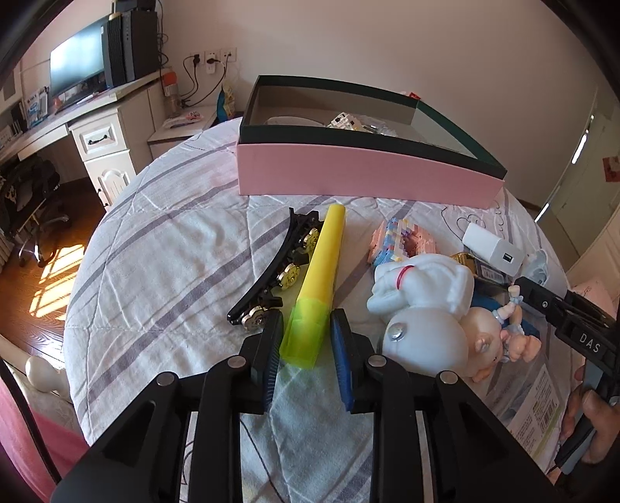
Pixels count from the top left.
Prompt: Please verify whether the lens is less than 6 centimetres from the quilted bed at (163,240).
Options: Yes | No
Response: No

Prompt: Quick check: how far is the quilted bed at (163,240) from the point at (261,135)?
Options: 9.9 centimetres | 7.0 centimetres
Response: 9.9 centimetres

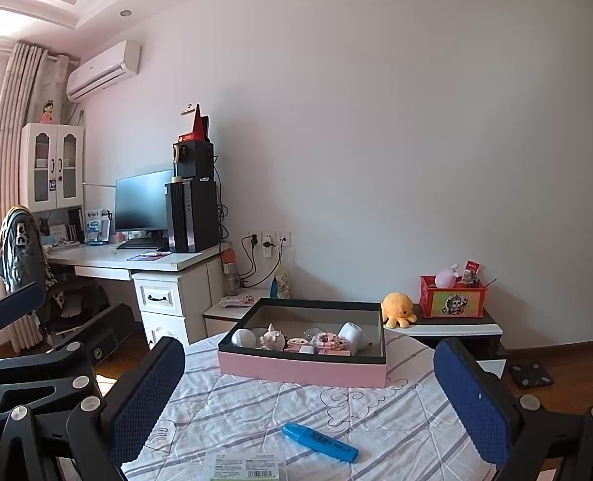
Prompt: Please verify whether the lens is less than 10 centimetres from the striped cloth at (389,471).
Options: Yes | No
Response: No

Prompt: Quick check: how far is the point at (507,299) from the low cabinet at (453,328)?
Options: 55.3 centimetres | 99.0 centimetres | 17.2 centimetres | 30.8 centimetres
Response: 55.3 centimetres

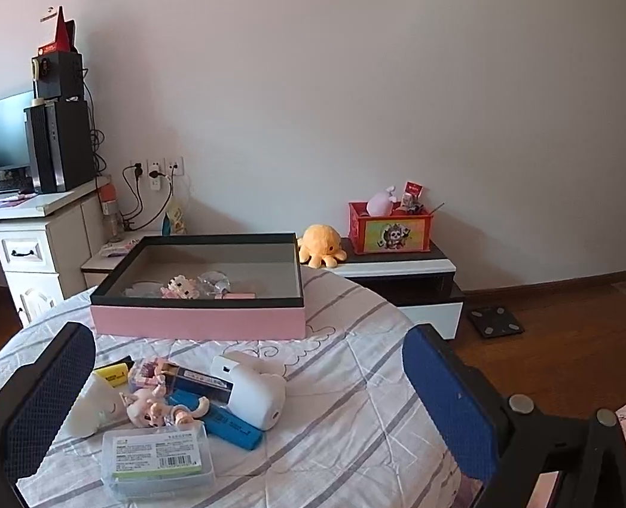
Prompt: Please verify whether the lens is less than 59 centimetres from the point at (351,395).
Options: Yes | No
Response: Yes

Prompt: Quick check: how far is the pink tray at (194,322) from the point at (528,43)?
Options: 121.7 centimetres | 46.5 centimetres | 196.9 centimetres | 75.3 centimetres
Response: 196.9 centimetres

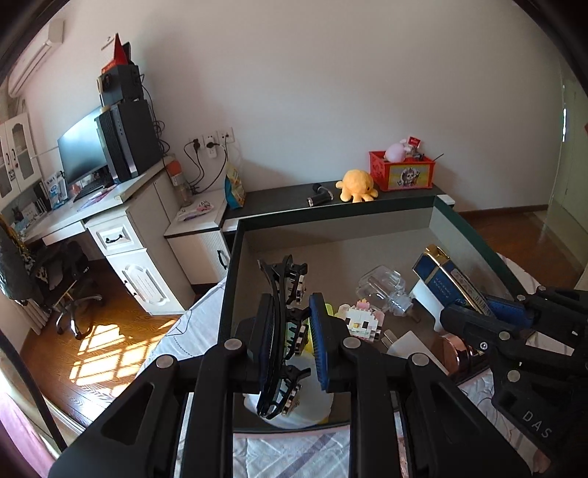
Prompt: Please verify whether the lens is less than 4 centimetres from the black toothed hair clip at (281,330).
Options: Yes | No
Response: No

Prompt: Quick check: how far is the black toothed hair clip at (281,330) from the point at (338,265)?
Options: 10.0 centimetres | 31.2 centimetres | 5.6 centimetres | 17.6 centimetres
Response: 17.6 centimetres

